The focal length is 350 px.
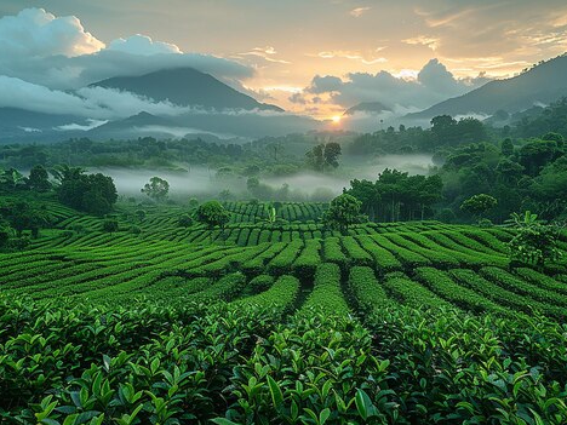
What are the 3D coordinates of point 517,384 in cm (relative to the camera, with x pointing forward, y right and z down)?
(390, 272, 199)

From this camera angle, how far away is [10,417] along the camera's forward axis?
3727mm

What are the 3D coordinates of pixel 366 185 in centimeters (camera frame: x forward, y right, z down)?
(7860, 1915, -606)

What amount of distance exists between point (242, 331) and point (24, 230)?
234ft

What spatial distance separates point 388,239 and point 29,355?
35119mm

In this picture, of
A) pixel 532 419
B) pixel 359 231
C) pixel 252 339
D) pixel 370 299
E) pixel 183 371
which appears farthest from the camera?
pixel 359 231

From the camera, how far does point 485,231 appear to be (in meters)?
34.1

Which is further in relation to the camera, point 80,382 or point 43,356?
point 43,356

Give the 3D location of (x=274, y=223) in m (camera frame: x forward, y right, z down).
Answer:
(67.98, -1.66, 2.19)

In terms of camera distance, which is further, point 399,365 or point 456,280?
point 456,280

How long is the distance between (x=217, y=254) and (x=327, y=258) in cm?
1019

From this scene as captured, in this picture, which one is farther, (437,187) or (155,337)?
(437,187)

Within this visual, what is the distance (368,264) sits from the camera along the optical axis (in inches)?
1041

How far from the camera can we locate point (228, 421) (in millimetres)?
3170

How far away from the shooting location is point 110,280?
23.9m

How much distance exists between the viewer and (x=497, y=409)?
11.7ft

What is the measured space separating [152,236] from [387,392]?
59542 millimetres

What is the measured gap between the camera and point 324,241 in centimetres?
3804

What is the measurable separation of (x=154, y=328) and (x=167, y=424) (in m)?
4.78

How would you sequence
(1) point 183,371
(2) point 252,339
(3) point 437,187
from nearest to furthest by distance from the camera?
1. (1) point 183,371
2. (2) point 252,339
3. (3) point 437,187

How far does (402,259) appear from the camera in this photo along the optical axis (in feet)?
85.3

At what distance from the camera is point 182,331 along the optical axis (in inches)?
270

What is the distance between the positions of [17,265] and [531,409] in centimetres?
3152
